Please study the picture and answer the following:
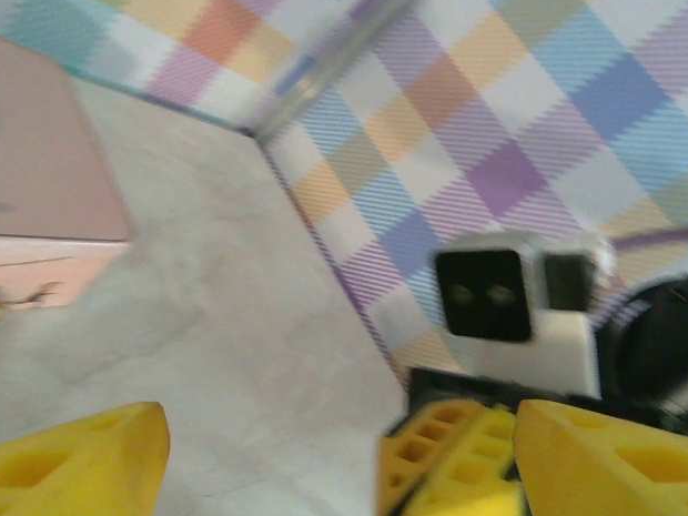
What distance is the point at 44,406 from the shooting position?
10.62 inches

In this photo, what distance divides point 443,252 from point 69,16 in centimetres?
50.1

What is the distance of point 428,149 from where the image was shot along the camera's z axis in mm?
712

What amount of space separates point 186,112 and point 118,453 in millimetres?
698

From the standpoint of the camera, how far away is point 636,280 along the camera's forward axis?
595mm

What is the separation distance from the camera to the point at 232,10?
0.57 m

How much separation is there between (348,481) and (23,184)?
392mm

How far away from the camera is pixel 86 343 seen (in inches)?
12.43

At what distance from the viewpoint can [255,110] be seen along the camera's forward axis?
78.3cm

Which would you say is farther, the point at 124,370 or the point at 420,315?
the point at 420,315

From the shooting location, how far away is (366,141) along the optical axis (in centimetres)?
75.7

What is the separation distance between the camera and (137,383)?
329 millimetres

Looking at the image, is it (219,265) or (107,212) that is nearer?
(107,212)

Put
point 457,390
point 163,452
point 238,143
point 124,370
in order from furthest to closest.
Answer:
point 238,143, point 124,370, point 457,390, point 163,452

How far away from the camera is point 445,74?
0.70 m

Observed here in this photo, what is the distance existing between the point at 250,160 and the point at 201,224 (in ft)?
0.80

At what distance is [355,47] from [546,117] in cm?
32.8

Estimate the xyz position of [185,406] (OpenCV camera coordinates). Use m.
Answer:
(-0.129, 0.121, 0.350)

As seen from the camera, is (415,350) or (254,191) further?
(415,350)

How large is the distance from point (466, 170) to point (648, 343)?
0.51 meters

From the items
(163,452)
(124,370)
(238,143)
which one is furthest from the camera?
(238,143)

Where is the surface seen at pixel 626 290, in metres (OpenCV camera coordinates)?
(0.389, 0.044, 0.600)

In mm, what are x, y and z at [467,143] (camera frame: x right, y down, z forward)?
(194, -179, 685)
